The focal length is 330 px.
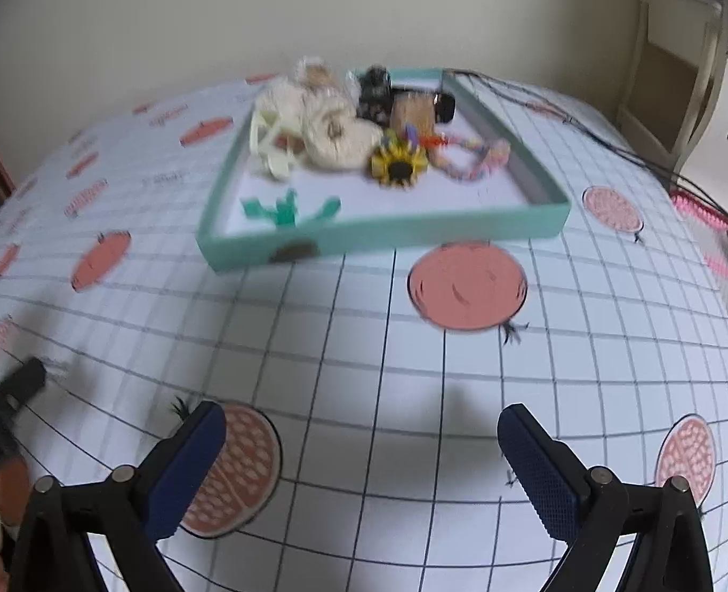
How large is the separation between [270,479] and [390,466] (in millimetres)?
51

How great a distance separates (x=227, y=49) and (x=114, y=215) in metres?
0.441

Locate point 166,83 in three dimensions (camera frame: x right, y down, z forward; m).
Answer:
(-0.419, -0.463, 0.499)

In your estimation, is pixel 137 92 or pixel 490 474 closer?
pixel 490 474

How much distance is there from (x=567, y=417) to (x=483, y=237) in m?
0.114

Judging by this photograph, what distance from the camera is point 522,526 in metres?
0.101

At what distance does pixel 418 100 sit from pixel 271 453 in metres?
0.287

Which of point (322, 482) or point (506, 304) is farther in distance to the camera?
point (506, 304)

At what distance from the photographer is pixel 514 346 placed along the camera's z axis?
15.2 centimetres

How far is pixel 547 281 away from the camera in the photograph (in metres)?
0.175

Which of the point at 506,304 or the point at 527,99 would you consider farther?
the point at 527,99

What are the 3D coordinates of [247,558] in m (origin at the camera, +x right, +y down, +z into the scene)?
(-0.049, 0.109, 0.098)

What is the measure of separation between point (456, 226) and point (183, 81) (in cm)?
67.2

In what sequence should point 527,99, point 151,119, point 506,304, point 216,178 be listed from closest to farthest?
1. point 506,304
2. point 216,178
3. point 527,99
4. point 151,119

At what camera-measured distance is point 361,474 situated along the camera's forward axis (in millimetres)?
121

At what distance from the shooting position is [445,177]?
0.235 metres

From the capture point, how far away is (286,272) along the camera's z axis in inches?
7.38

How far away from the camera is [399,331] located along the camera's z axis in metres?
0.161

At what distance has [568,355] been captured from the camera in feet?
0.480

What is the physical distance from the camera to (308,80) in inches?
9.46

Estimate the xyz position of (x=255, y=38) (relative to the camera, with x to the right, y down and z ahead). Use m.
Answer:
(-0.195, -0.476, 0.442)

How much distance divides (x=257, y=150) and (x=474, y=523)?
26.1 cm

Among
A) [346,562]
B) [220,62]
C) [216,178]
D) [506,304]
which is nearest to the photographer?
[346,562]
